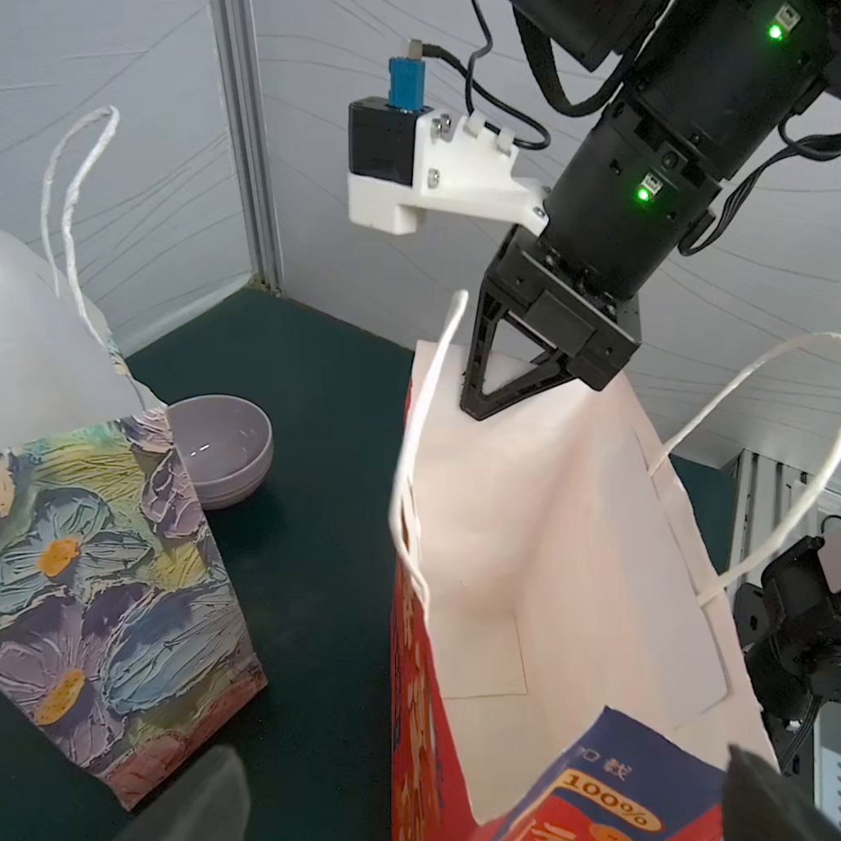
Q: Looking at the image, is the bag at (45, 546) situated on the gripper's left or right?
A. right
B. left
A: B
Q: What's the along-axis gap between the gripper tips and the bag at (45, 546)?
A. 5 inches
B. 11 inches
A: A
